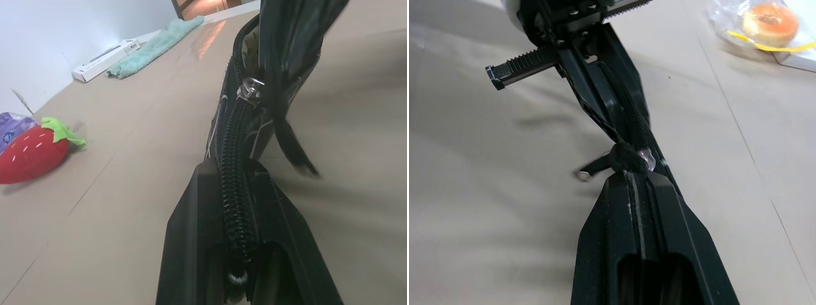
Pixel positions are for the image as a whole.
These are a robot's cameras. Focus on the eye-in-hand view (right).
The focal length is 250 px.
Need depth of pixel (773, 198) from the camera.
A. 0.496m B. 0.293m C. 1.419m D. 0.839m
B
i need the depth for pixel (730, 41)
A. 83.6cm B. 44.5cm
B
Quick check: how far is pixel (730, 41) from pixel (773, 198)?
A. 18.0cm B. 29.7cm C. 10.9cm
B
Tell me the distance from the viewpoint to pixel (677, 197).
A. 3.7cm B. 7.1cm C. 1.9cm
B
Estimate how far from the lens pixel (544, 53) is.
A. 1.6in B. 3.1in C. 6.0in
C
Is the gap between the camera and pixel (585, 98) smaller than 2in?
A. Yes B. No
B
